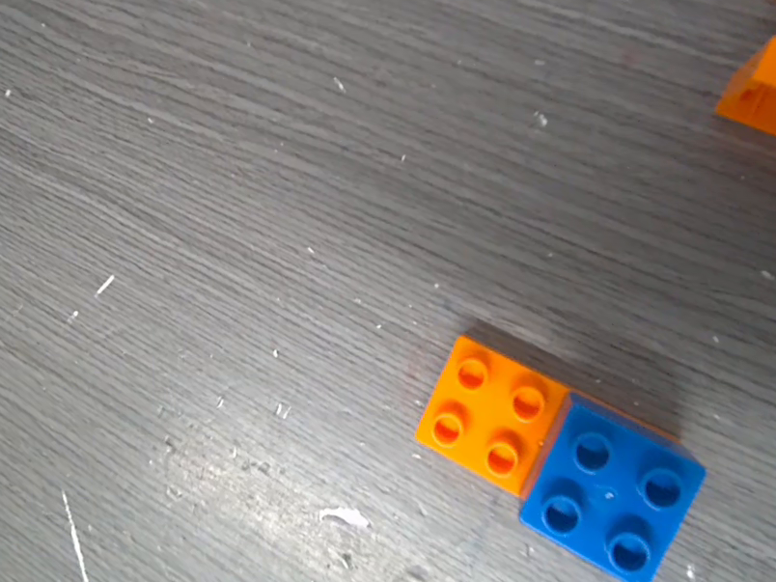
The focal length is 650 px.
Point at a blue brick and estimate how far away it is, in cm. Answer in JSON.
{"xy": [620, 482], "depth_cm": 15.3}
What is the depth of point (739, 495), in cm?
17.0
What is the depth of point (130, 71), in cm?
23.1
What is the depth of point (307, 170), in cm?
20.9
